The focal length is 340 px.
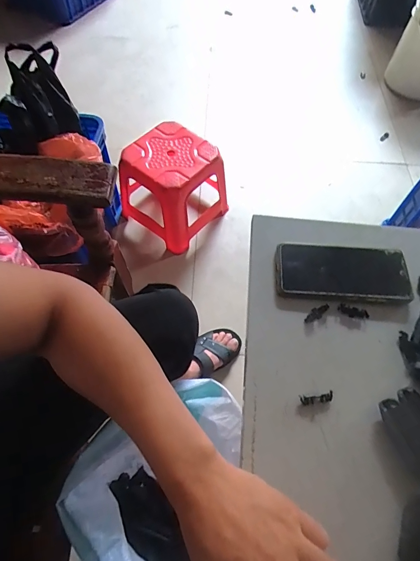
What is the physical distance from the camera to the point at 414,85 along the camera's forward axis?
1.427 m

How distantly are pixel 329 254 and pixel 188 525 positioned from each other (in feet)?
1.095

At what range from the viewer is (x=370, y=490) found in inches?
12.94

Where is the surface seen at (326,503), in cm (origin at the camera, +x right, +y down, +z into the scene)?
(11.1, 21.2, 32.6)

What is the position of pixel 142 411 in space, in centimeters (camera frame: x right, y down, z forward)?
(-6.2, 12.1, 31.9)

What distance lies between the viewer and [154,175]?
948mm

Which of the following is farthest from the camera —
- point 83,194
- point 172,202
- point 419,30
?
point 419,30

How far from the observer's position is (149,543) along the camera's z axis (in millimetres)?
599

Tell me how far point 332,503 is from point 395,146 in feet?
4.520

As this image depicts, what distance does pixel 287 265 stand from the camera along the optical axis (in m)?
0.438

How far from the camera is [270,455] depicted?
1.136 ft

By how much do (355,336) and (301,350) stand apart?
2.77 inches

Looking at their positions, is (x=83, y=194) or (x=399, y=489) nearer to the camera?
(x=399, y=489)

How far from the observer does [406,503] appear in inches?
12.50

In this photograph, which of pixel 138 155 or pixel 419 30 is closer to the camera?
pixel 138 155

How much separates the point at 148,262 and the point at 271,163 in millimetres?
597

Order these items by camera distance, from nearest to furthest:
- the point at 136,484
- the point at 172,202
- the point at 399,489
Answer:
the point at 399,489
the point at 136,484
the point at 172,202

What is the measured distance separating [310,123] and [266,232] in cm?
103.9

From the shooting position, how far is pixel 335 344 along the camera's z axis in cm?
39.8

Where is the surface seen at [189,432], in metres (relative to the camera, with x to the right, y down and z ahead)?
(-0.019, 0.139, 0.315)

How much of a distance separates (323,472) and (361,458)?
41mm

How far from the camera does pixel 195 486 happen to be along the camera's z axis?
290mm

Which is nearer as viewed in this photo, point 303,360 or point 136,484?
point 303,360
